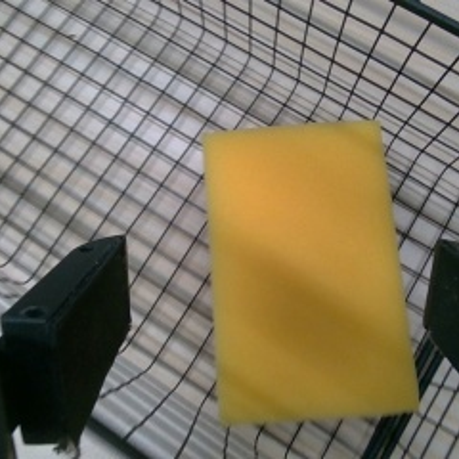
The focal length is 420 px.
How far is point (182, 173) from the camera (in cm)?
19.2
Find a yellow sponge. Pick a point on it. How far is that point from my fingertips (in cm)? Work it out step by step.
Where the fingertips would meet: at (269, 253), depth ≈ 11.2 cm
Yellow sponge: at (306, 266), depth ≈ 15.0 cm
Ahead = object depth − fingertip depth = 15.0 − 11.2 = 3.8 cm
Right of the fingertips ≈ 1.7 cm
Down from the fingertips ≈ 0.7 cm
Straight-line distance = √(ahead² + right² + down²) = √(3.8² + 1.7² + 0.7²) = 4.2 cm
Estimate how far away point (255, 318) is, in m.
0.146
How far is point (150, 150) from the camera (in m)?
0.195
